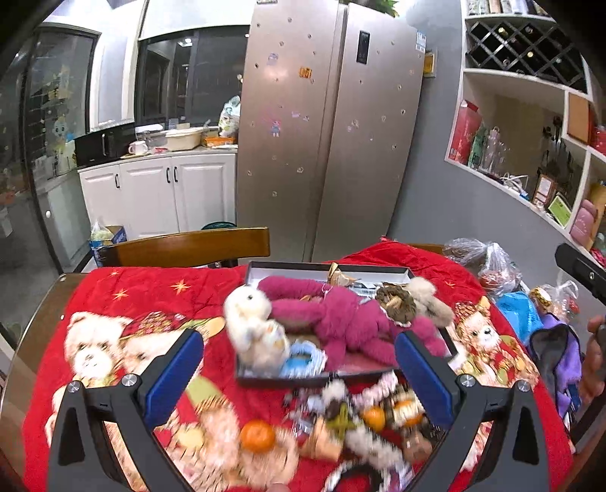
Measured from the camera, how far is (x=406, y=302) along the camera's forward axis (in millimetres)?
320

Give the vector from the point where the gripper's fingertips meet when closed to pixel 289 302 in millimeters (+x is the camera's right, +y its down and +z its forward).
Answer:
(-10, 19, 168)

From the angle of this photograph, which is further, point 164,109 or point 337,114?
point 164,109

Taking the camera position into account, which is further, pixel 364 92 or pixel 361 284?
pixel 364 92

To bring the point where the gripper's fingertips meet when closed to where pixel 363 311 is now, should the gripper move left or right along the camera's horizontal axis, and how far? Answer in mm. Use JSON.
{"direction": "right", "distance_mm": 87}

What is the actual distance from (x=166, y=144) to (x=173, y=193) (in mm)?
401

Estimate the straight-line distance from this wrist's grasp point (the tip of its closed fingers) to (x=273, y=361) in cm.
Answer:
13.3

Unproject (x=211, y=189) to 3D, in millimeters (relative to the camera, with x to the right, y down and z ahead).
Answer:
(-593, -493, 1458)

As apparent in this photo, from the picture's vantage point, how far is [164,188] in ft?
4.510

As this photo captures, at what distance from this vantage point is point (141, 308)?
320mm

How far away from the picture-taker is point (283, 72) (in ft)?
2.568

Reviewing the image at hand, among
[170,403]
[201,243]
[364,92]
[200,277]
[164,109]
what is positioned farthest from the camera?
[164,109]

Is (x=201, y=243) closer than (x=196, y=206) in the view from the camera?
Yes

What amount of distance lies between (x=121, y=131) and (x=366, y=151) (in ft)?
5.558

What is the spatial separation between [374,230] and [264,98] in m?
0.967

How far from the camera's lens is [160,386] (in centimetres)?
6.5

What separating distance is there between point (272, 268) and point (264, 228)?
0.159 metres

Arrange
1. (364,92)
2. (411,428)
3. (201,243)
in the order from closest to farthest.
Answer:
(411,428) < (201,243) < (364,92)

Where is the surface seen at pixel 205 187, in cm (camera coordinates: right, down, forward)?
(-62.9, -50.3, 144.5)

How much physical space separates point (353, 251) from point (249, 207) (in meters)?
0.691

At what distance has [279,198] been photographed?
1.167 metres

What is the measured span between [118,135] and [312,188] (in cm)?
146.9

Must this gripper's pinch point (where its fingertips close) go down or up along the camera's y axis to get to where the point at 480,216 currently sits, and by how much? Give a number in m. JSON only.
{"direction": "up", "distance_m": 0.222}

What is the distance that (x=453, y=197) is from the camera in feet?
2.896

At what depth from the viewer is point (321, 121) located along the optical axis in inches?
37.35

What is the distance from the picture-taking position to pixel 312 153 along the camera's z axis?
104.2cm

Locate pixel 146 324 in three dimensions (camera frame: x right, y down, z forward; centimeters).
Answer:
(-23.6, 9.9, 29.7)
